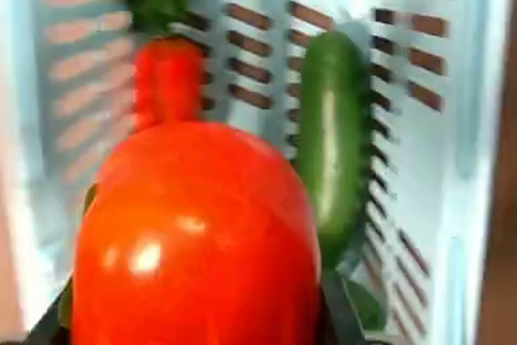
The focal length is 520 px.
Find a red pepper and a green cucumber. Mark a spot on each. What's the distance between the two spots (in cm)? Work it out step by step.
Red pepper: at (166, 80), depth ≈ 31.9 cm
Green cucumber: at (331, 135), depth ≈ 32.5 cm
Gap across the image ≈ 10.8 cm
Depth gap = 32.5 - 31.9 = 0.6 cm
Distance = sqrt(gap across the image^2 + depth gap^2) = sqrt(10.8^2 + 0.6^2) = 10.8 cm
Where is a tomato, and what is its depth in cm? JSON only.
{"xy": [195, 276], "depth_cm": 11.5}
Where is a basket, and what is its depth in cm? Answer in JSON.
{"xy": [7, 53], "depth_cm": 20.6}
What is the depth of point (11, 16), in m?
0.20
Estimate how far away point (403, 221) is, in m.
0.29
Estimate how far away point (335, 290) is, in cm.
13.7
